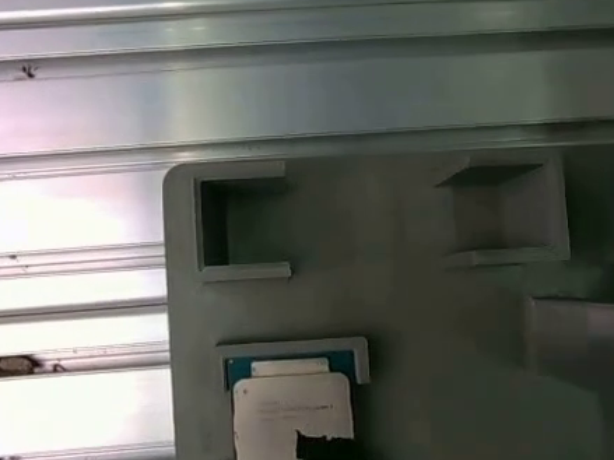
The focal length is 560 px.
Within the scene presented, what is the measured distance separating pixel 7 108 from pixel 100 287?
8.2 centimetres

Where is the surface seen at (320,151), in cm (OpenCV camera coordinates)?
(0.6, -3.2, 23.0)

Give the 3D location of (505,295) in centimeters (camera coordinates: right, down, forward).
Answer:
(7.9, 2.6, 22.2)

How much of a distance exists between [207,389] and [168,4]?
15.7 centimetres

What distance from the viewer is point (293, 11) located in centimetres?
23.3

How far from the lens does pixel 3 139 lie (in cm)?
22.0

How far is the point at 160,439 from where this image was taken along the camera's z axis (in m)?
0.215

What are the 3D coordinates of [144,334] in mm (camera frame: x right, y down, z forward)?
(-65, 42, 218)

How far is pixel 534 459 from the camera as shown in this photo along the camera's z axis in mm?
218

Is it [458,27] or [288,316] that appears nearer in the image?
[288,316]

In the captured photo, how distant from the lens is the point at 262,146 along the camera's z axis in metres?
0.228

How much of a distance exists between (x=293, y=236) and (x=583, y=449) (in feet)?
0.474

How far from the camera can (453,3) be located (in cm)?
23.7

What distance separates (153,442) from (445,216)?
0.481 ft

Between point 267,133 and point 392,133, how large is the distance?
51 millimetres

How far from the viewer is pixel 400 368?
8.55 inches

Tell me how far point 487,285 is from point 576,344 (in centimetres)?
4.2

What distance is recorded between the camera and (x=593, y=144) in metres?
0.231

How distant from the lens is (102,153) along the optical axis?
223mm
